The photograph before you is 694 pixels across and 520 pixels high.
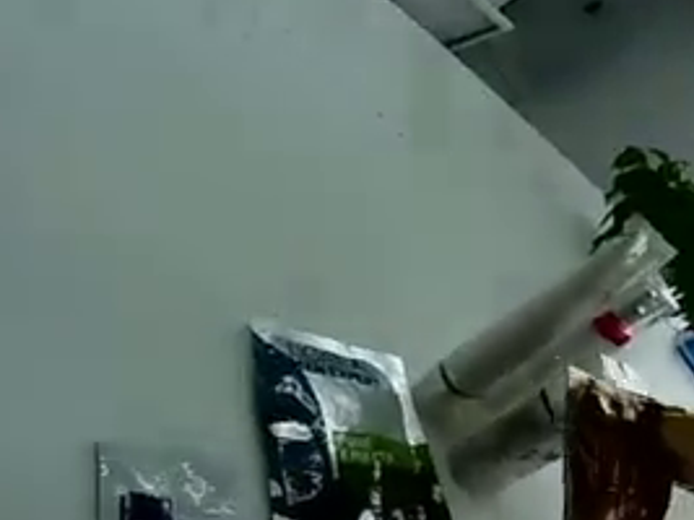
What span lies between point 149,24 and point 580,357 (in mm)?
420

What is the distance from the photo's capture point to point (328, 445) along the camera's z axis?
27.5 centimetres

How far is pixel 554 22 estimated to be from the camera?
3184mm

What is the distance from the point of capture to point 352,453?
0.280 m

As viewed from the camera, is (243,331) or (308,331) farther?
(308,331)

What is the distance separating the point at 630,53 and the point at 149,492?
3.294 m

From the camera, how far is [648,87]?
260.2cm

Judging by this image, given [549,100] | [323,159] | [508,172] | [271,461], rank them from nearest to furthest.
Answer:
[271,461], [323,159], [508,172], [549,100]

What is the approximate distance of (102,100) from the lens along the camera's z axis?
0.323 meters

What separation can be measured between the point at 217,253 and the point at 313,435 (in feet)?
0.387

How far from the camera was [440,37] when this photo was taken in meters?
1.471

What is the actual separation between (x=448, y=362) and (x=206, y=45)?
0.341 meters

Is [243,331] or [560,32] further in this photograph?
[560,32]

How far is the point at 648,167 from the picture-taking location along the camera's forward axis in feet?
3.154

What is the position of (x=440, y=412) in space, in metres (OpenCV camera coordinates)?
(0.058, 0.097, 0.339)

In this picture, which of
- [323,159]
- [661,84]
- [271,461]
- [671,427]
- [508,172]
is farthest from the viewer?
[661,84]

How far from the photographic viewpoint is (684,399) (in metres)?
0.868

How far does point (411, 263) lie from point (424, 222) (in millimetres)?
85

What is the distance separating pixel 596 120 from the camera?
2787mm

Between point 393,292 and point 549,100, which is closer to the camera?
point 393,292

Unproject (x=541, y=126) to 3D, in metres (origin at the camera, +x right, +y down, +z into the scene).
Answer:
(1.113, -0.815, 3.052)

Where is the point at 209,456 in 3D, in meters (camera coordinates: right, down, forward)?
(-0.067, 0.083, 0.232)

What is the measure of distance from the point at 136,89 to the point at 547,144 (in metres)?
1.285
